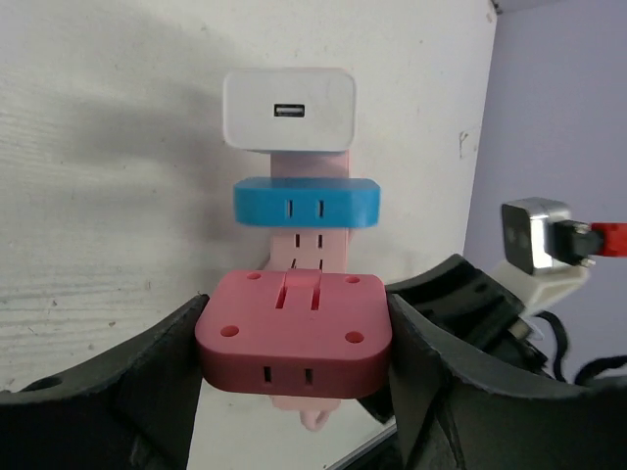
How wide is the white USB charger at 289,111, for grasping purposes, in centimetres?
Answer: 3 centimetres.
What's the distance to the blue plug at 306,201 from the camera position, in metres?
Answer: 0.15 metres.
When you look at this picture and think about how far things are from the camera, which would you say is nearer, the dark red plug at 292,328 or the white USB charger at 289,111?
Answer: The dark red plug.
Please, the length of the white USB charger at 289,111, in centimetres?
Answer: 5 centimetres.
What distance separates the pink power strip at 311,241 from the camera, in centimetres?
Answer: 18 centimetres.
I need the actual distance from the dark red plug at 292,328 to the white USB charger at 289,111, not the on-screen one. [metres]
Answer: 0.08 metres.
